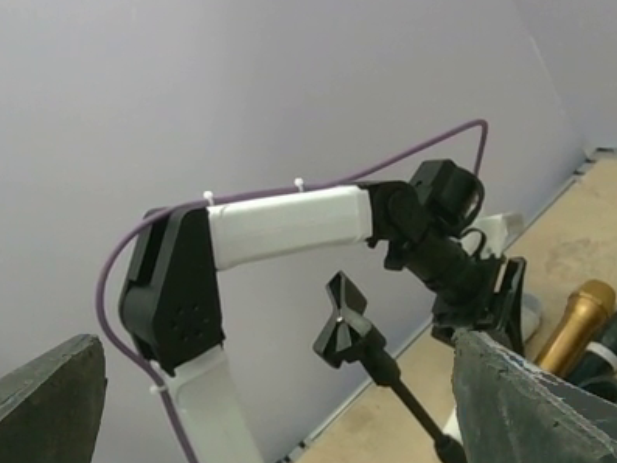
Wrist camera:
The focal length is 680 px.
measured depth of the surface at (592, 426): 9.2 cm.
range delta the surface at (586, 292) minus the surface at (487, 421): 65.7 cm.
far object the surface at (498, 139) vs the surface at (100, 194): The surface at (498, 139).
